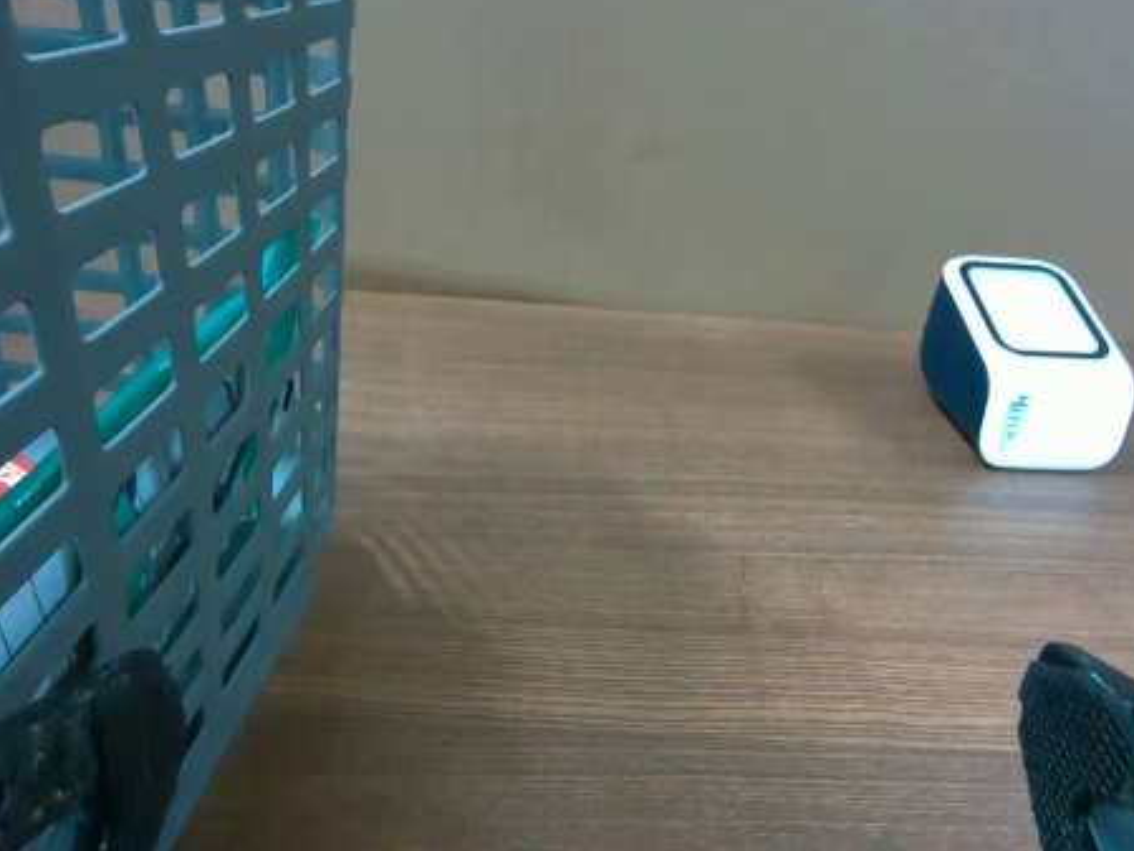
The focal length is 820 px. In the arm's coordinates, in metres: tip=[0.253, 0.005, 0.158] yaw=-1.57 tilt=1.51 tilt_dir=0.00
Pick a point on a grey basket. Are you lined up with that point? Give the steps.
Grey basket: at (74, 107)
Spot straight below the gripper: below the image
Offset right in the image ~ -0.093 m
Offset up in the image ~ 0.077 m
Image right, in the arm's axes = (cos(yaw), sin(yaw)) = (cos(-1.57), sin(-1.57)) = (0.001, -1.000)
Image up, in the arm's axes = (-sin(yaw), cos(yaw)) = (1.000, 0.001)
Move = offset right * image right + offset up * image up = -0.093 * (0.001, -1.000) + 0.077 * (1.000, 0.001) = (0.077, 0.093) m
New position = tip + move = (0.253, 0.005) + (0.077, 0.093) = (0.330, 0.098) m
Distance to move = sqrt(0.077**2 + 0.093**2) = 0.121 m
Lined up (within 0.02 m)? 0.121 >= 0.02, so no
